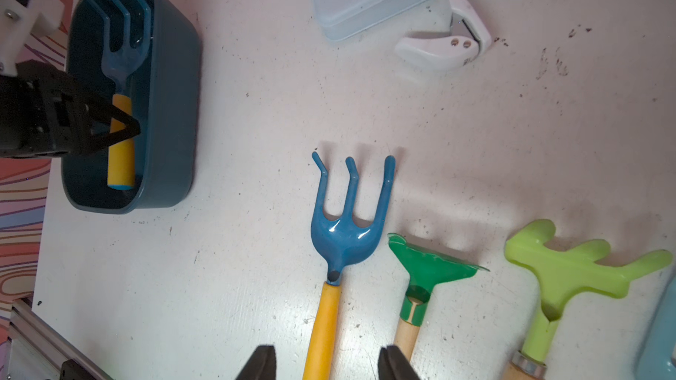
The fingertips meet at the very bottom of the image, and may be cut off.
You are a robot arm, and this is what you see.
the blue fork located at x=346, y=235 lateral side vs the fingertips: Right.
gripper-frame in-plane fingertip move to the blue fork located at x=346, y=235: 1 centimetre right and 3 centimetres down.
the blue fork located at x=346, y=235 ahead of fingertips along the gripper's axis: 14 centimetres.
